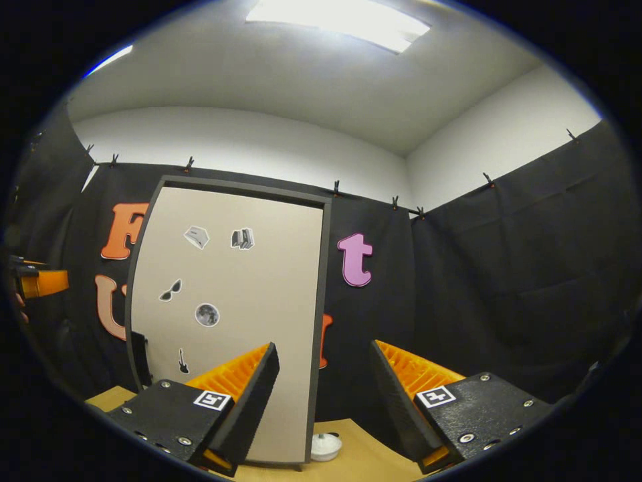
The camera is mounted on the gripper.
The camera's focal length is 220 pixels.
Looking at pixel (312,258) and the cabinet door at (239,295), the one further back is pixel (312,258).
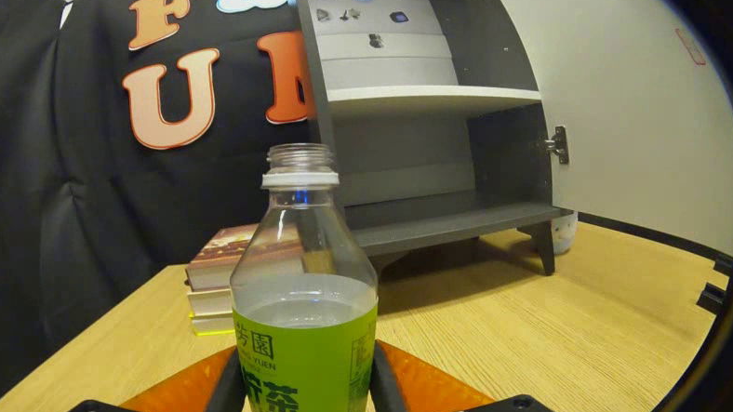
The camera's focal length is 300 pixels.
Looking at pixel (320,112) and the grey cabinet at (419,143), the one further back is the grey cabinet at (419,143).
